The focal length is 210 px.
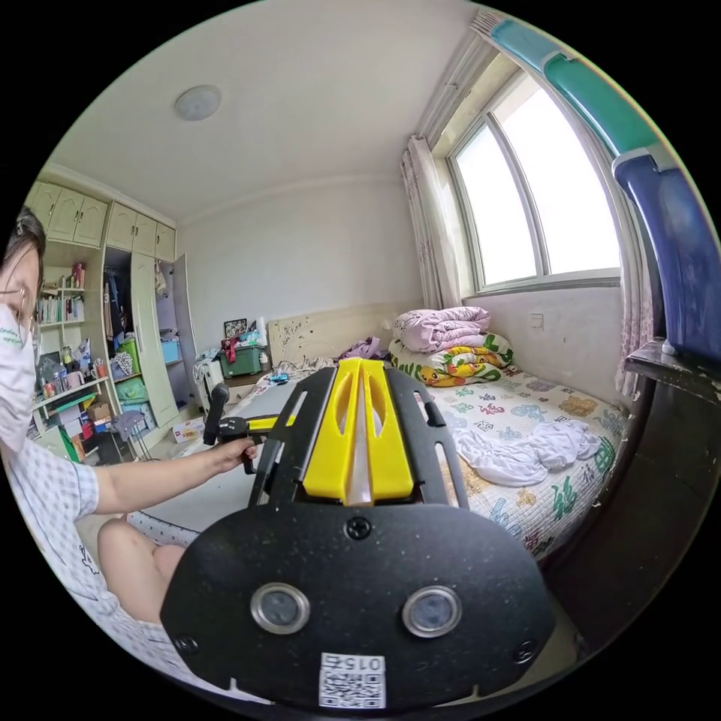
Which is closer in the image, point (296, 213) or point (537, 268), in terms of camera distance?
point (537, 268)

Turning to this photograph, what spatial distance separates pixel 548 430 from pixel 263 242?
3213 millimetres

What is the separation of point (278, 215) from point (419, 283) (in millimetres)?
2087

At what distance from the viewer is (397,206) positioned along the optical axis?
2.355 m

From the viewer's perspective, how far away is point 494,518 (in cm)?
36.8

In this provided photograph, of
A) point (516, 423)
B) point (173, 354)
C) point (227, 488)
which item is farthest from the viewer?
point (173, 354)

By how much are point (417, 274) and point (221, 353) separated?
2.640 metres

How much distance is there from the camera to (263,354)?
7.848 ft

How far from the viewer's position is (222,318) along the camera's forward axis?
95.41 inches

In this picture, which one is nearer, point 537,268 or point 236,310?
point 537,268

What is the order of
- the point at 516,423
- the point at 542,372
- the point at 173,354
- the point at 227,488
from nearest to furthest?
the point at 227,488 → the point at 516,423 → the point at 542,372 → the point at 173,354

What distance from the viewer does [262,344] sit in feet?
7.904

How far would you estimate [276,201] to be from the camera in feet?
7.294

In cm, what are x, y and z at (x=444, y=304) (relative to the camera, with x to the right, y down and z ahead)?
(83.9, -63.1, 201.6)

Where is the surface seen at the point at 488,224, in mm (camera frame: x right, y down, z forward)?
(1162, -1302, 1496)

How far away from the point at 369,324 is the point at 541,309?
1.910m

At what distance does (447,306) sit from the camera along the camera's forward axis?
197.1 centimetres

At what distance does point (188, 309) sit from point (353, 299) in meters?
2.276

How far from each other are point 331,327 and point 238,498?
224.2cm

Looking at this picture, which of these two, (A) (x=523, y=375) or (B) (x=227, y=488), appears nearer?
(B) (x=227, y=488)

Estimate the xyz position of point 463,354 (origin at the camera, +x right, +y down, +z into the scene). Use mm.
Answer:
(626, -73, 1227)

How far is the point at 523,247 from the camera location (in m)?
1.203

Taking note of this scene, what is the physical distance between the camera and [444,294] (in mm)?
1959
